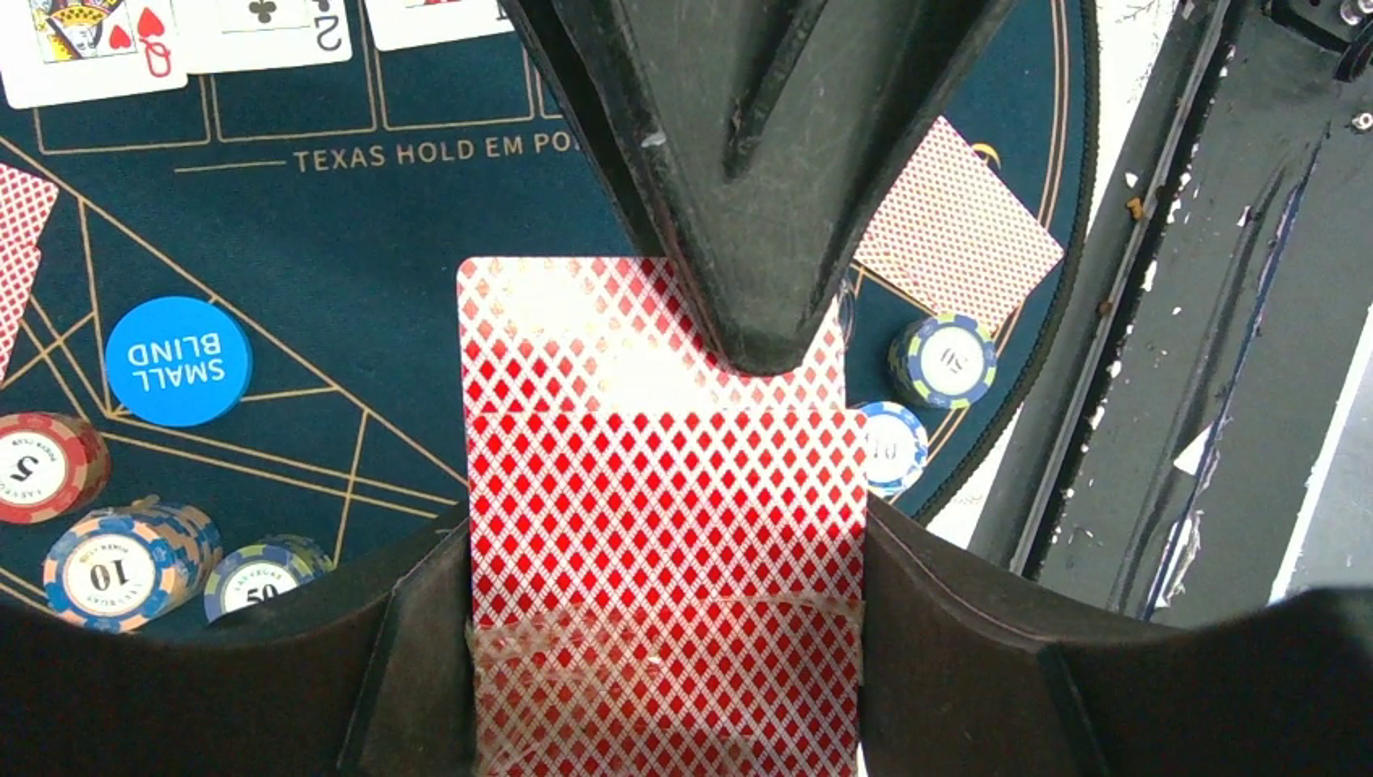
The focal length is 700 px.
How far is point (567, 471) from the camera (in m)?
0.107
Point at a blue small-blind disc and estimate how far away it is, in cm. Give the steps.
Location: (178, 355)
Opposite edges: (106, 361), (251, 361)
Apparent span = 251 − 106 = 145 px
Real span ≈ 5.2 cm
Depth = focal length × real span ÷ apparent span = 700 × 5.2 ÷ 145 = 25.1 cm
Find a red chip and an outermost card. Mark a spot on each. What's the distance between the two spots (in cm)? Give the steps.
Red chip: at (54, 454), depth ≈ 25.1 cm
Outermost card: at (240, 33), depth ≈ 27.2 cm
Offset in the image plane ≈ 17.3 cm
Depth offset = 27.2 − 25.1 = 2.1 cm
Straight-line distance = √(offset in the image plane² + depth offset²) = √(17.3² + 2.1²) = 17.4 cm
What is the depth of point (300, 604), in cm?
7.7
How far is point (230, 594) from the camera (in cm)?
25.4
